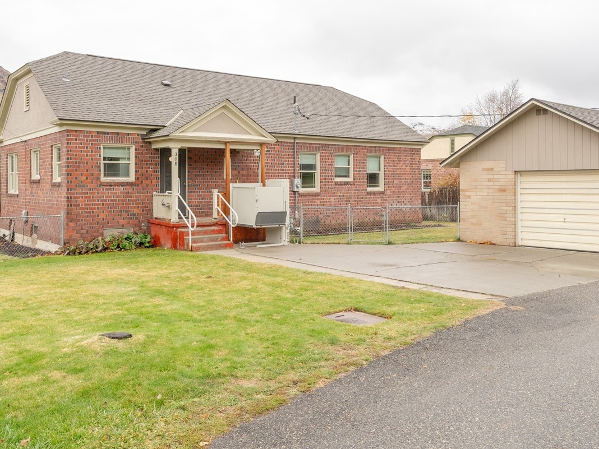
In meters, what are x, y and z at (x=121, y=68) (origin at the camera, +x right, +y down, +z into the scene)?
(-7.18, -6.34, 22.49)

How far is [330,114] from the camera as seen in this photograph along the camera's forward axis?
25.6m

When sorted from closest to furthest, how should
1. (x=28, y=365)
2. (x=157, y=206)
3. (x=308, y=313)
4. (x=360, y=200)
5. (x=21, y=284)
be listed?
(x=28, y=365) < (x=308, y=313) < (x=21, y=284) < (x=157, y=206) < (x=360, y=200)

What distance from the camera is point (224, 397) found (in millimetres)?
5462

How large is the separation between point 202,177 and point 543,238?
1162 centimetres

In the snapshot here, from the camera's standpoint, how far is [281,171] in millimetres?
22271

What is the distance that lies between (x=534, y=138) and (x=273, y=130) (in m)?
10.0

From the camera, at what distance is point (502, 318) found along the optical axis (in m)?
8.16

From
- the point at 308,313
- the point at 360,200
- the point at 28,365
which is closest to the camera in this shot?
the point at 28,365

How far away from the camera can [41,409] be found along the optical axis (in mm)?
5241

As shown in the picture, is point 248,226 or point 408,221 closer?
point 248,226

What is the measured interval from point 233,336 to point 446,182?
94.3 feet

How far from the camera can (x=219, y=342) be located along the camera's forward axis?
7112mm

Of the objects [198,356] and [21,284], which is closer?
[198,356]

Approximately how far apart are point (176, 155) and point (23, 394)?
42.8 ft

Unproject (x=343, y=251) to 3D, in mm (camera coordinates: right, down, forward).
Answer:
(1334, 808, 16690)

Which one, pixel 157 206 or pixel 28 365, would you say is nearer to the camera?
pixel 28 365

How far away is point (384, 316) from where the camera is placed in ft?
27.8

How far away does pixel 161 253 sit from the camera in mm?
16669

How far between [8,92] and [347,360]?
21671mm

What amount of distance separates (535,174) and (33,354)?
1486cm

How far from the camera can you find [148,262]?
14994 mm

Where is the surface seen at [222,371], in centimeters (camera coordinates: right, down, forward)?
(-80, 155, 610)
